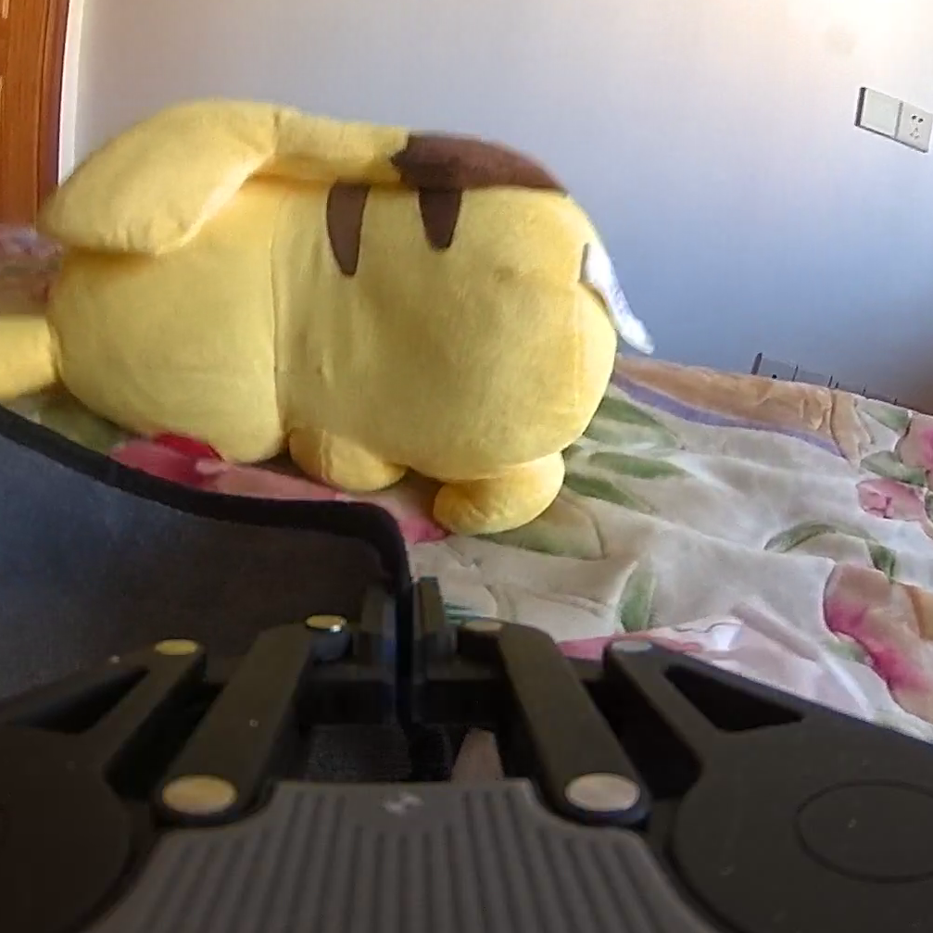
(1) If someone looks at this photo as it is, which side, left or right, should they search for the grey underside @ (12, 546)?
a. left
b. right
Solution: a
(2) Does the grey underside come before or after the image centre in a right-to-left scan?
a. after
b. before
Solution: a
